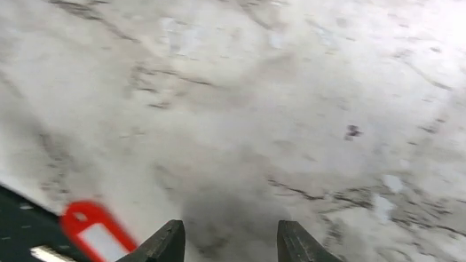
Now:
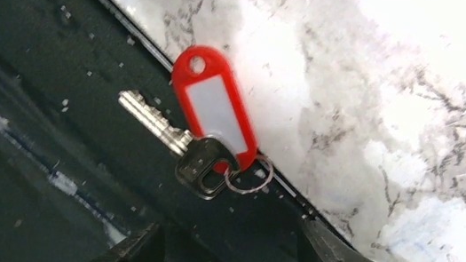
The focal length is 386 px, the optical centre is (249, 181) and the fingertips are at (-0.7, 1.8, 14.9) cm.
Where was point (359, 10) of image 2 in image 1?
[195, 141]
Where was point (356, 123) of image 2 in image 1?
[230, 230]
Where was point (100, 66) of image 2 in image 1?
[11, 231]
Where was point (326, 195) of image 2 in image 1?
out of view
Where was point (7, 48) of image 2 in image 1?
out of view
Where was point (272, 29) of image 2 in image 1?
[128, 173]
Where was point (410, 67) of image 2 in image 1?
[259, 174]
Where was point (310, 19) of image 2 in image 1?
[156, 158]
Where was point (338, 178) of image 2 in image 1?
out of view
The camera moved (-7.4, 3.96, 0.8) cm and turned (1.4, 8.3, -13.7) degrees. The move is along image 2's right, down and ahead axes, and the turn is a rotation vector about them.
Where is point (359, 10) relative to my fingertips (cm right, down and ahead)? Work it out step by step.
Same point in image 1: (195, 141)
Lens distortion: small
Corrected for the turn = (195, 141) rotated by (-1.4, -8.3, 13.7) degrees = (148, 131)
Shift in x = 148 - 359 = -211 px
Pixels from centre = 148 - 249 = -101 px
Depth = (focal length * move right - pixels from centre * move ahead) / shift = (386 * (-7.4) - (-101) * 0.8) / (-211) = (-2856.4 - (-80.8)) / (-211) = -2775.6 / (-211) = 13.2 cm
Right of the camera = (x - centre x) * depth / focal length = (359 - 249) * 13.2 / 386 = 3.8 cm
Down from the camera = (y - centre y) * depth / focal length = (10 - 181) * 13.2 / 386 = -5.8 cm
Offset = (right, down, depth) - fingertips = (3.8, -5.8, 13.2) - (-0.7, 1.8, 14.9) = (4.5, -7.6, -1.7) cm
Is that point where the fingertips would close? no
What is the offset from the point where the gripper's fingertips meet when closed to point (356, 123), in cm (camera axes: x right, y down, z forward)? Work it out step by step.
Same point in image 1: (230, 230)
Lens distortion: small
Corrected for the turn = (230, 230) rotated by (-1.4, -8.3, 13.7) degrees = (161, 228)
Shift in x = 161 - 356 = -195 px
Pixels from centre = 161 - 249 = -88 px
Depth = (focal length * move right - pixels from centre * move ahead) / shift = (386 * (-7.4) - (-88) * 0.8) / (-195) = (-2856.4 - (-70.4)) / (-195) = -2786 / (-195) = 14.3 cm
Right of the camera = (x - centre x) * depth / focal length = (356 - 249) * 14.3 / 386 = 4.0 cm
Down from the camera = (y - centre y) * depth / focal length = (123 - 181) * 14.3 / 386 = -2.1 cm
Offset = (right, down, depth) - fingertips = (4.0, -2.1, 14.3) - (-0.7, 1.8, 14.9) = (4.7, -3.9, -0.6) cm
Is that point where the fingertips would close? no
